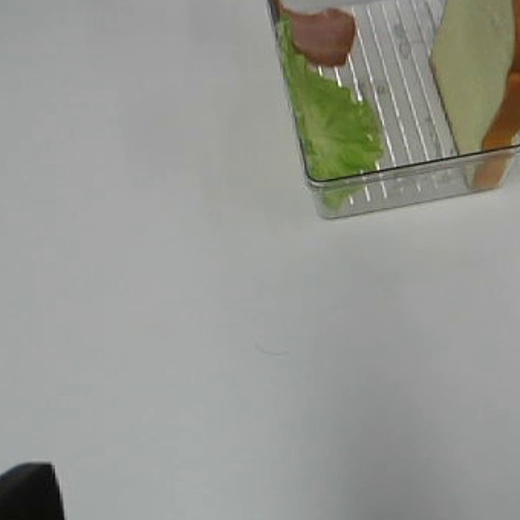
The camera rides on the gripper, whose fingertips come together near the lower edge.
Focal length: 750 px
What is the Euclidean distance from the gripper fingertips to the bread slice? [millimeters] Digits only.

349

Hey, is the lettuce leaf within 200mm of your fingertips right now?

no

